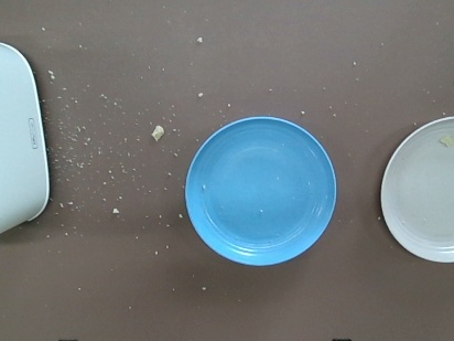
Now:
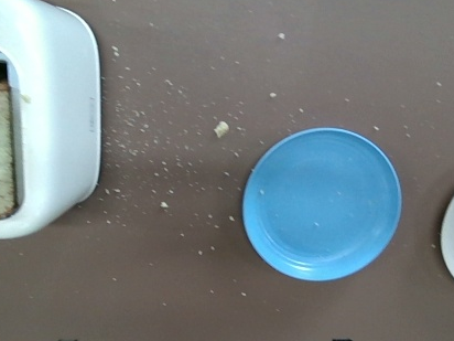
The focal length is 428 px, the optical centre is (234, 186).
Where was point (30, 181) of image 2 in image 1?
out of view
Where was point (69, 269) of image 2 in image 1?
[36, 284]
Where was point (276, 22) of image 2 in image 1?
[193, 28]
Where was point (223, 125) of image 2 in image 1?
[159, 129]
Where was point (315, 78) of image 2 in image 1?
[238, 74]
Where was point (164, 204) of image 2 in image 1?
[116, 210]
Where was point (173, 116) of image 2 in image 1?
[112, 126]
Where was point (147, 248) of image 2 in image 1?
[106, 255]
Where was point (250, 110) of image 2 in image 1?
[182, 112]
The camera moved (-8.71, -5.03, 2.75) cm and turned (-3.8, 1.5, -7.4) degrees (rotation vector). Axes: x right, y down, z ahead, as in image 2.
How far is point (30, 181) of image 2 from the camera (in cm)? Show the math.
Same point in image 1: out of view, so can't triangulate
Depth ≈ 37.7 cm
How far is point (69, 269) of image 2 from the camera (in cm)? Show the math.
Same point in image 1: (36, 284)
Lens distortion: small
Corrected for the turn = (36, 284) rotated by (3.8, -1.5, 7.4) degrees = (15, 229)
Parallax in x = 15 - 69 = -54 px
Pixels from centre = 15 - 234 = -219 px
Depth = (focal length · move right - pixels from centre · move ahead) / parallax = (428 · (-8.71) - (-219) · 2.75) / (-54) = (-3727.88 - (-602.25)) / (-54) = -3125.63 / (-54) = 57.9 cm
